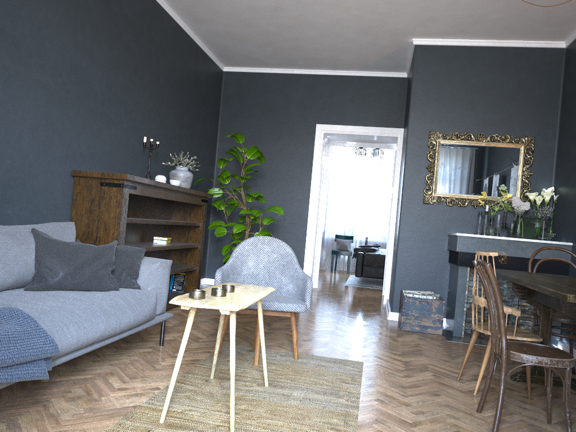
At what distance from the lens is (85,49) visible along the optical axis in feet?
12.3

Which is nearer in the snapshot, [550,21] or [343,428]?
[343,428]

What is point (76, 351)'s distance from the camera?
2.36 m

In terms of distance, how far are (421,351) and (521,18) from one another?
319cm

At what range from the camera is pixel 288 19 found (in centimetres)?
511

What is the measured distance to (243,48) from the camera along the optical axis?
6.05 metres

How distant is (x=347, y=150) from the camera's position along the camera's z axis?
11076 mm

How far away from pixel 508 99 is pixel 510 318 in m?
2.24

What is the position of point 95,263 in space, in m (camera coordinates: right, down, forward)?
(-1.13, 0.23, 2.92)

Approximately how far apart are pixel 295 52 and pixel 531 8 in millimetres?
2649

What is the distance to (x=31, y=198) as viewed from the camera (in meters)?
3.32

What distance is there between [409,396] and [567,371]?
33.1 inches

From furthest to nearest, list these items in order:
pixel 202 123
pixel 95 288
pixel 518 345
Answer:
pixel 202 123 → pixel 95 288 → pixel 518 345

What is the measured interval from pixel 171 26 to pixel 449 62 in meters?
2.94

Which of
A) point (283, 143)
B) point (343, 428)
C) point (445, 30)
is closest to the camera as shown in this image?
point (343, 428)

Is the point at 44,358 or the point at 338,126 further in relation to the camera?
the point at 338,126

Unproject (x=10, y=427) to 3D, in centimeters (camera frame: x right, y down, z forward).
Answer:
(-111, 81, 199)

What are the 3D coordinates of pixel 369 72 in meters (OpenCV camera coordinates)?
(1.06, -1.98, 6.52)

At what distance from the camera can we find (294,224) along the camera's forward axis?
6.68 meters

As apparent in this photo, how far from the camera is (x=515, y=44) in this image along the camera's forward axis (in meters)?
5.14

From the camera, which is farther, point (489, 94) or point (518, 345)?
point (489, 94)

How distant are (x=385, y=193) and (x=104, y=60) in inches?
308

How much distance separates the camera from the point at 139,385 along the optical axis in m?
2.61
